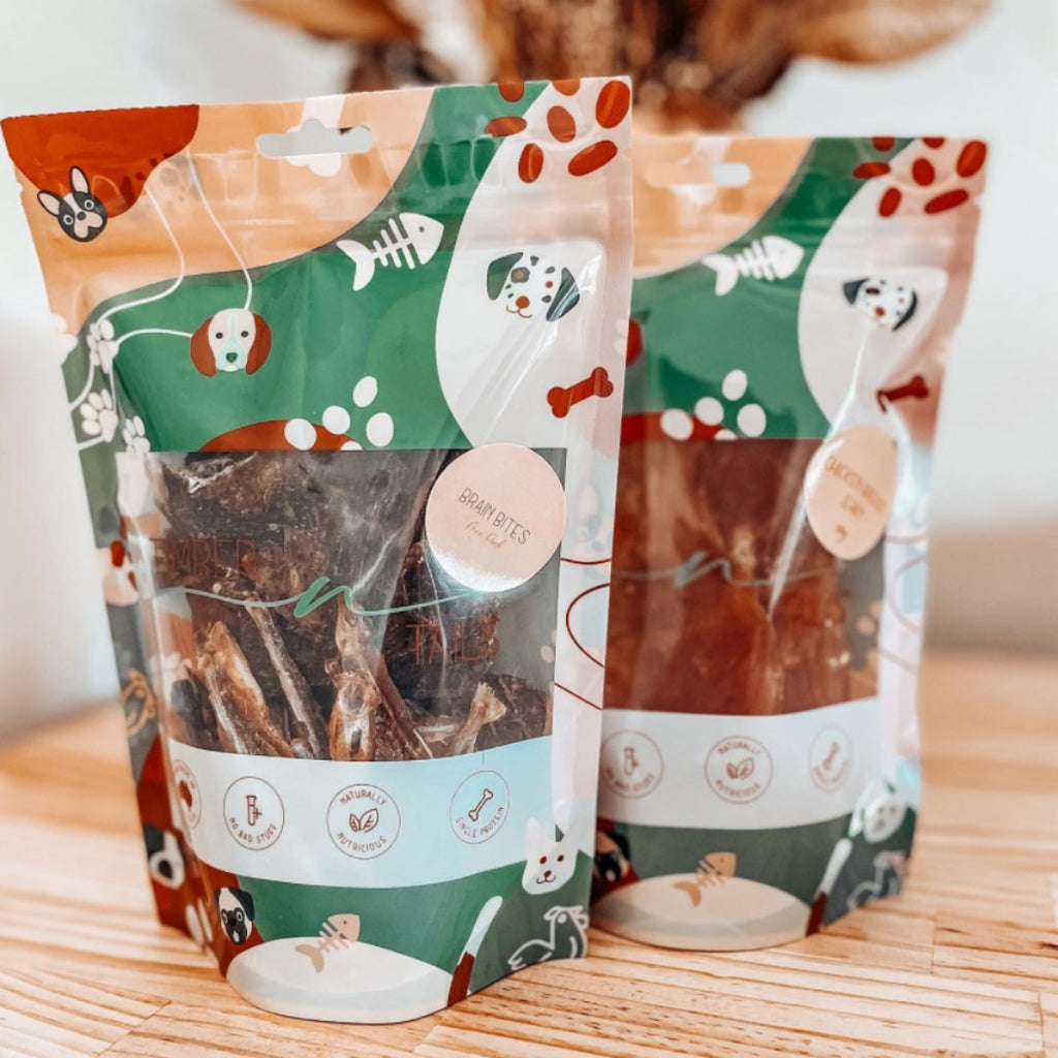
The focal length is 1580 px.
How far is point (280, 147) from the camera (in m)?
0.39
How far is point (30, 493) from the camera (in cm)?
58.0
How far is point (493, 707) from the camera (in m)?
0.40
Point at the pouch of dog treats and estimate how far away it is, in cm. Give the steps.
Location: (778, 530)
Edges: (734, 942), (816, 143)
Apparent size = √((816 − 734)² + (942 − 143)²) = 803 px
Physical size ≈ 22.0 cm
Distance = focal length × physical size ÷ apparent size = 1580 × 22.0 ÷ 803 = 43.3 cm
